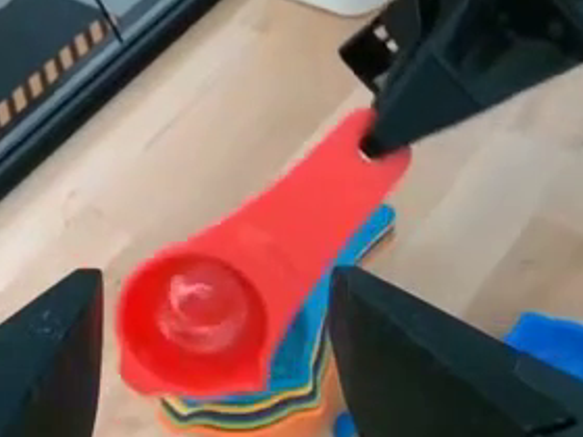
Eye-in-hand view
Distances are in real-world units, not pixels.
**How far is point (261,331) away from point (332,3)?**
344 millimeters.

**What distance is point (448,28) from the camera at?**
245 millimeters.

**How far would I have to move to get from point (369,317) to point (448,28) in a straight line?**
175 millimeters.

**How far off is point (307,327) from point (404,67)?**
116 millimeters.

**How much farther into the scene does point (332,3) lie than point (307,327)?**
215 millimeters.

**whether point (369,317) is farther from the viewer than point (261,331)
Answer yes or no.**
No.

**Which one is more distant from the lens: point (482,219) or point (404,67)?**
Point (482,219).

